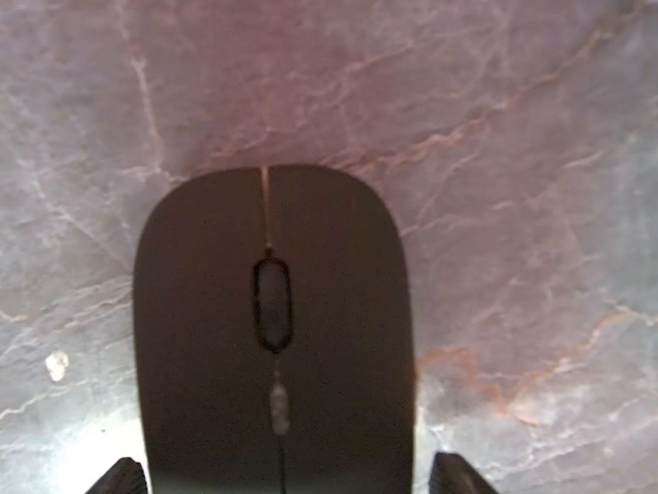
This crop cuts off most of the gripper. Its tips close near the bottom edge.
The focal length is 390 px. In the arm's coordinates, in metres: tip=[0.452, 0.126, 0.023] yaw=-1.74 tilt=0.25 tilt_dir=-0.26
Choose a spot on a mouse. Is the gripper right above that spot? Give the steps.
Mouse: pixel (226, 339)
Spot straight below the gripper: (285, 448)
Gap right in the picture ≈ -0.012 m
Gap up in the picture ≈ 0.040 m
Picture right, in the arm's axes = (cos(yaw), sin(yaw)) = (cos(-1.74), sin(-1.74)) = (-0.168, -0.986)
Picture up, in the arm's axes = (-sin(yaw), cos(yaw)) = (0.986, -0.168)
Move = gap right * picture right + gap up * picture up = -0.012 * (-0.168, -0.986) + 0.040 * (0.986, -0.168) = (0.041, 0.005) m
New position = tip + move = (0.452, 0.126) + (0.041, 0.005) = (0.493, 0.131) m
Length of the move = sqrt(0.041^2 + 0.005^2) = 0.041 m
Lined up (within 0.02 m)? 0.041 >= 0.02, so no
